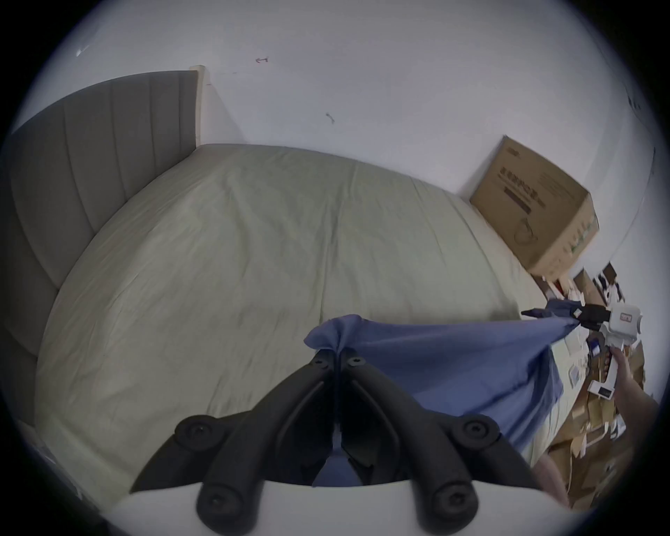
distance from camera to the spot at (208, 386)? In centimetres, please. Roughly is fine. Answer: 17 cm
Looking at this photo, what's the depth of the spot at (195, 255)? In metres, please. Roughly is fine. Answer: 0.27 m
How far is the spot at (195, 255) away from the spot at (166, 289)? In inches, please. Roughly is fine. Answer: 3 in
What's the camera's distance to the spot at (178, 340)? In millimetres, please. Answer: 186 mm
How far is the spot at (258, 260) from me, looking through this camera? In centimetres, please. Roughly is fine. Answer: 30 cm
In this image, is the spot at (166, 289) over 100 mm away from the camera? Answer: Yes
